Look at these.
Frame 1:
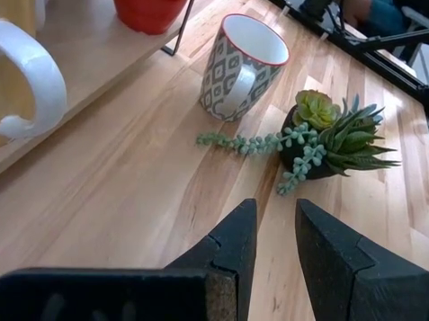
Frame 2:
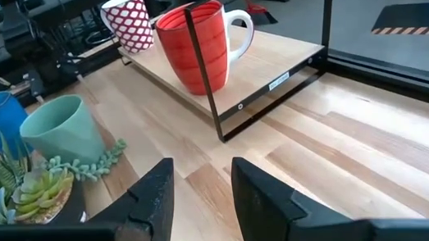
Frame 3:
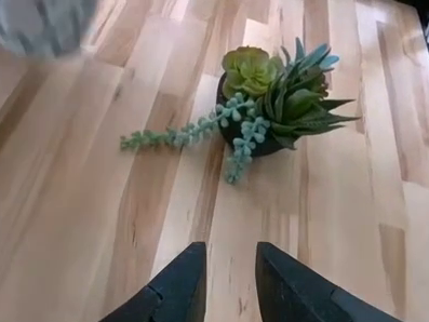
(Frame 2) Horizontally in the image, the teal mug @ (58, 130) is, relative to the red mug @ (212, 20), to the left.
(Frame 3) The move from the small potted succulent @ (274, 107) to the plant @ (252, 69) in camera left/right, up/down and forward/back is 16mm to the left, 43mm up and 25mm forward.
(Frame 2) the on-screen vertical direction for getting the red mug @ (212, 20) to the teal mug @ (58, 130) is down
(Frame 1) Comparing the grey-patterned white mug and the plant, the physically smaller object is the plant.
